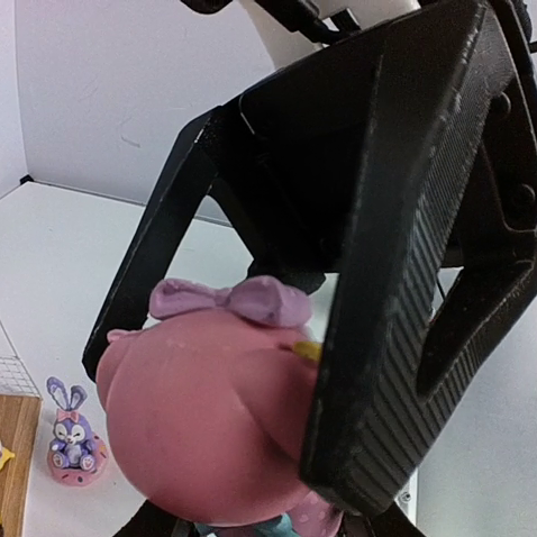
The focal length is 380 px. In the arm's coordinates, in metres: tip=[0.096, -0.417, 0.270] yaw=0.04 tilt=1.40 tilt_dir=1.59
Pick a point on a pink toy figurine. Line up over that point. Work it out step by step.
Pink toy figurine: at (207, 390)
Going straight down, the gripper lands at: (269, 461)
Gap right in the image ~ -0.017 m
Gap up in the image ~ -0.014 m (measured parallel to the ground, though from here the point appears above the landing spot)
Image right, in the arm's axes = (cos(yaw), sin(yaw)) = (cos(0.04), sin(0.04)) = (0.999, 0.040)
Image up, in the arm's axes = (-sin(yaw), cos(yaw)) = (-0.040, 0.999)
Move = gap right * image right + gap up * image up = -0.017 * (0.999, 0.040) + (-0.014) * (-0.040, 0.999) = (-0.016, -0.015) m
Goal = tip + move = (0.096, -0.417) + (-0.016, -0.015) = (0.080, -0.432) m
Distance to move = sqrt((-0.016)**2 + (-0.015)**2) = 0.022 m
Lined up to begin with (within 0.02 m)? 0.022 >= 0.02, so no
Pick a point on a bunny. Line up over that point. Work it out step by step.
Bunny: at (72, 444)
Going straight down, the gripper lands at: (269, 461)
Gap right in the image ~ -0.150 m
Gap up in the image ~ 0.099 m
Image right, in the arm's axes = (cos(yaw), sin(yaw)) = (cos(0.04), sin(0.04)) = (0.999, 0.040)
Image up, in the arm's axes = (-sin(yaw), cos(yaw)) = (-0.040, 0.999)
Move = gap right * image right + gap up * image up = -0.150 * (0.999, 0.040) + 0.099 * (-0.040, 0.999) = (-0.154, 0.093) m
Goal = tip + move = (0.096, -0.417) + (-0.154, 0.093) = (-0.058, -0.324) m
Distance to move = sqrt((-0.154)**2 + 0.093**2) = 0.180 m
Lined up to begin with (within 0.02 m)? 0.180 >= 0.02, so no
